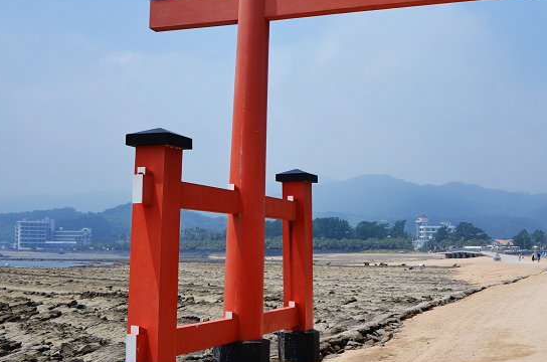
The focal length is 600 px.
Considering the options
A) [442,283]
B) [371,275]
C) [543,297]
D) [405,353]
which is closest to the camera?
[405,353]

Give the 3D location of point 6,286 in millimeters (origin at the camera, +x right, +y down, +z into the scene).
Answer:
(-14414, 5679, 34819)

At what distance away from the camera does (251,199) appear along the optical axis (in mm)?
8074

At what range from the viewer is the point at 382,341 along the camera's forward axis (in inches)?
522

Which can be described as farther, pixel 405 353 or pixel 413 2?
pixel 405 353

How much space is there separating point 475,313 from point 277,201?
38.0 feet

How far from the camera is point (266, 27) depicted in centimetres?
843

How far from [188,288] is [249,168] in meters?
23.9

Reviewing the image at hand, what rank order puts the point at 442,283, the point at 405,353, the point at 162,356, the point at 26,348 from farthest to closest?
the point at 442,283 → the point at 26,348 → the point at 405,353 → the point at 162,356

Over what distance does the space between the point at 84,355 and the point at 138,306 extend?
739 centimetres

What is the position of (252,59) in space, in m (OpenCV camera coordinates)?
(-0.27, -1.66, 8.25)

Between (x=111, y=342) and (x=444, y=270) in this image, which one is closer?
(x=111, y=342)

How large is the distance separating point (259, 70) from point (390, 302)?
57.3 ft

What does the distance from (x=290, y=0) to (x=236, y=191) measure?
273 cm

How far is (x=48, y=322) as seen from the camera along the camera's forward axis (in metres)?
18.4

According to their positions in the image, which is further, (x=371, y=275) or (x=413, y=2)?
(x=371, y=275)

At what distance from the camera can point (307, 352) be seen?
9211 millimetres

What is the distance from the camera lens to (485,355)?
1068 cm

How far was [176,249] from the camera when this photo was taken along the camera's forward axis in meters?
6.64

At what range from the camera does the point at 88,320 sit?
18.7 meters

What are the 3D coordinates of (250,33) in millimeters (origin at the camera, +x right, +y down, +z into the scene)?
(-298, -2024, 8276)

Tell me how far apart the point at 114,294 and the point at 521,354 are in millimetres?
19966

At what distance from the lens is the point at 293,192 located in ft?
31.1
